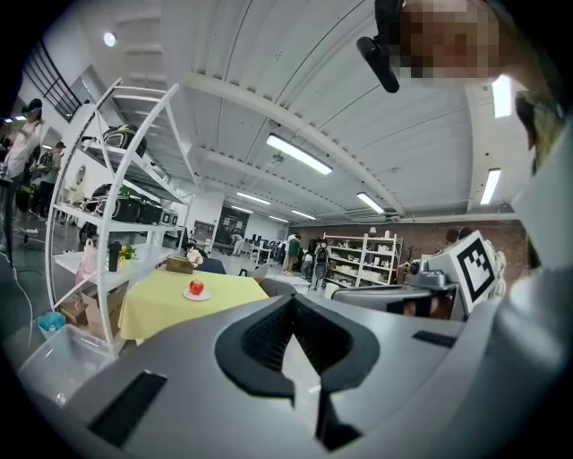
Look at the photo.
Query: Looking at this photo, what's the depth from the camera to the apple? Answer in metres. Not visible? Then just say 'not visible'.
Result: 0.61
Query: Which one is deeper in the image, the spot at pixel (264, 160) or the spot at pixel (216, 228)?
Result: spot at pixel (216, 228)
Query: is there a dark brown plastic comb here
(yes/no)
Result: no
